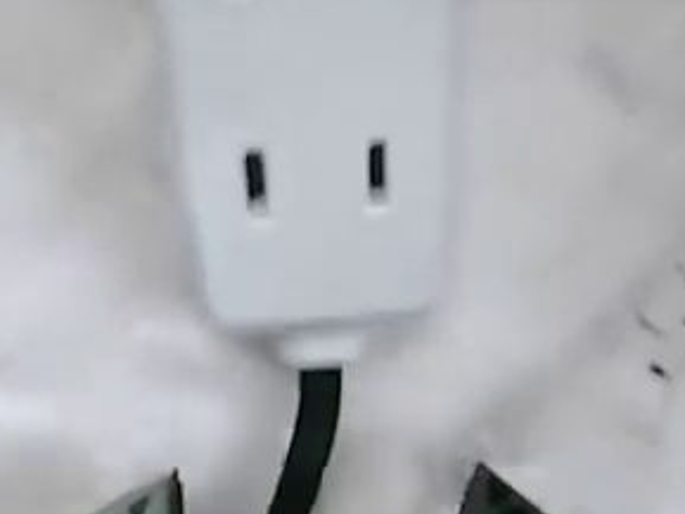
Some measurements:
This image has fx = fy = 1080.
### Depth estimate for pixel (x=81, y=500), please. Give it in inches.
5.2 in

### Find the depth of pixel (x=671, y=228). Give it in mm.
126 mm

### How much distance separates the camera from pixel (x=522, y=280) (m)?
0.126 m

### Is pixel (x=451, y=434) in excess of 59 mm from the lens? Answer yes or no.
Yes

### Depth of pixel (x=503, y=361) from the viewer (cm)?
13.1 cm

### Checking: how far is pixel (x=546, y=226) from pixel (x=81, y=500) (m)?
0.065 m

